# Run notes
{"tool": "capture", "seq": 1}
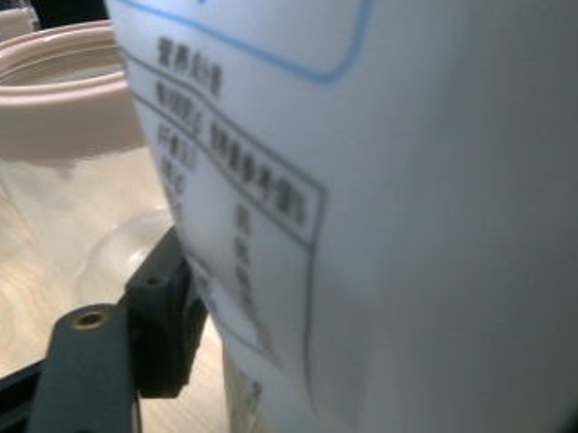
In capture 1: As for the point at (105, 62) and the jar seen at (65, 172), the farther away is the point at (105, 62).
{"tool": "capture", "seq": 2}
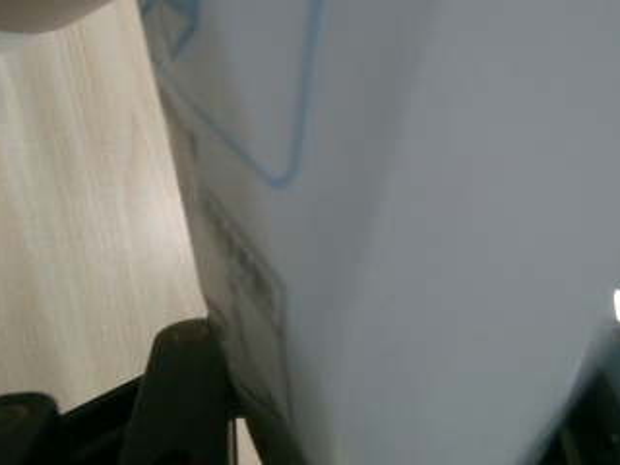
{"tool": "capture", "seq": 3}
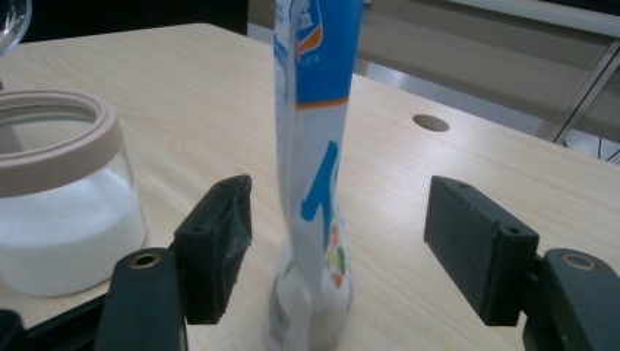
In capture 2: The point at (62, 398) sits 5.8 inches from the camera.
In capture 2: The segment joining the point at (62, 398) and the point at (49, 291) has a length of 1.4 inches.
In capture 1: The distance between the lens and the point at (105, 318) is 2.7 inches.
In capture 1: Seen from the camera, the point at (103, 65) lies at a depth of 5.8 inches.
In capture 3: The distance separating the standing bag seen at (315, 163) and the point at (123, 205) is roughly 5.7 inches.
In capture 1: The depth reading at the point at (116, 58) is 5.9 inches.
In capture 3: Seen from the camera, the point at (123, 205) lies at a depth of 7.3 inches.
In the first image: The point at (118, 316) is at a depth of 2.7 inches.
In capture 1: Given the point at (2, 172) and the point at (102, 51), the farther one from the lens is the point at (102, 51).
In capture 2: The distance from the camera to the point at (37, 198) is 6.2 inches.
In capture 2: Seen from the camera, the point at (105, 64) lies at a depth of 8.0 inches.
